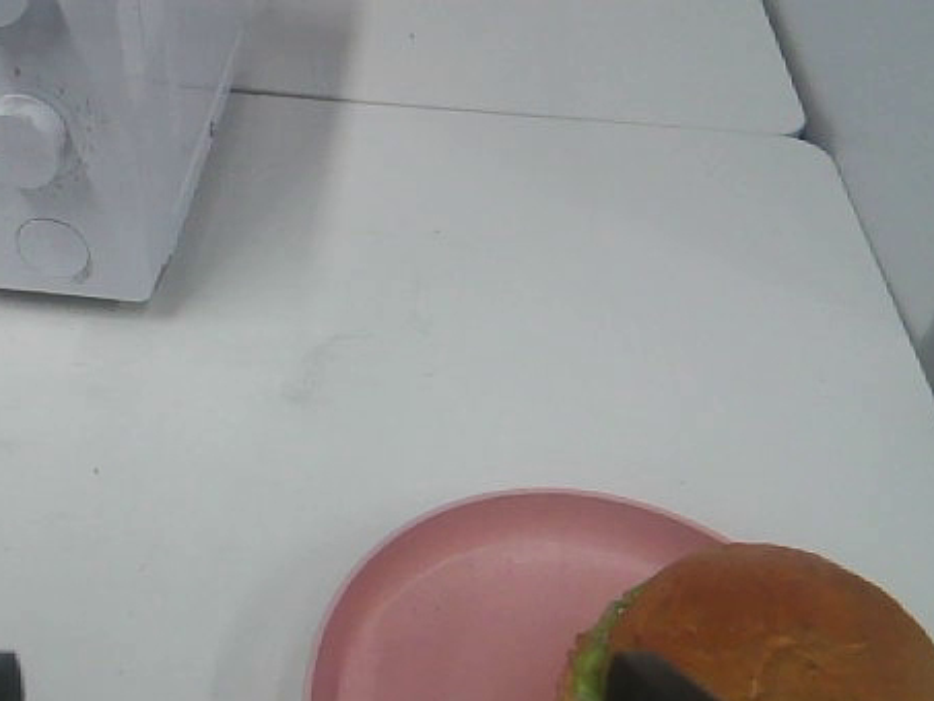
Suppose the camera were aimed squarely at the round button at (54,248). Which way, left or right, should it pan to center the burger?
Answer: right
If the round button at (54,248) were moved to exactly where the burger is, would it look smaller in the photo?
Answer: no
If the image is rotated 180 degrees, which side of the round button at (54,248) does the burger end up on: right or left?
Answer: left
